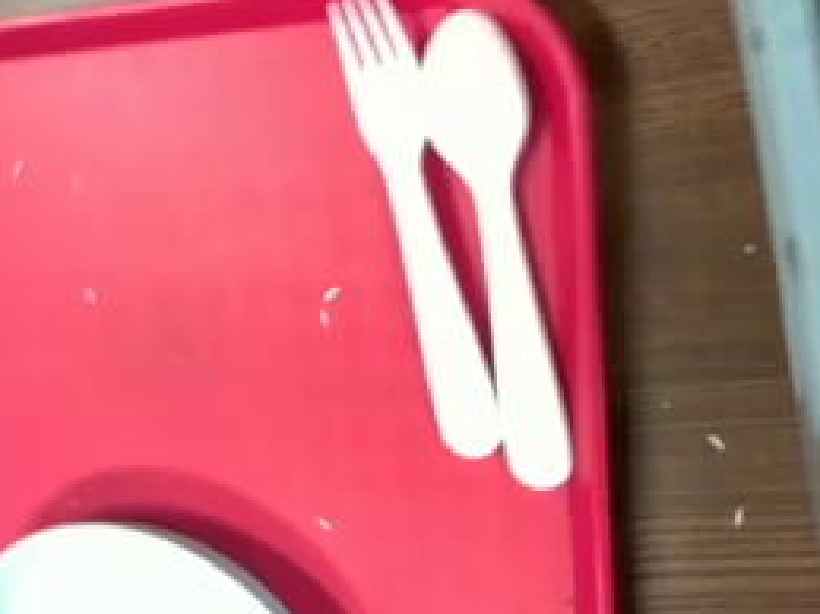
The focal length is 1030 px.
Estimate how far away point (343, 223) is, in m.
0.36
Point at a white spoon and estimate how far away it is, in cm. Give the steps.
Position in the image: (479, 112)
Opposite edges: (464, 10), (523, 481)
Span in the image = sqrt((523 - 464)^2 + (481 - 10)^2) = 475 px
Actual span ≈ 15.6 cm
Depth = focal length * actual span / span in the image = 1030 * 15.6 / 475 = 33.8 cm
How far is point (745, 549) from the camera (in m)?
0.33
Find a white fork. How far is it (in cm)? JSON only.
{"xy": [375, 49], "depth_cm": 32.8}
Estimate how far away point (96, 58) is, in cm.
37.6
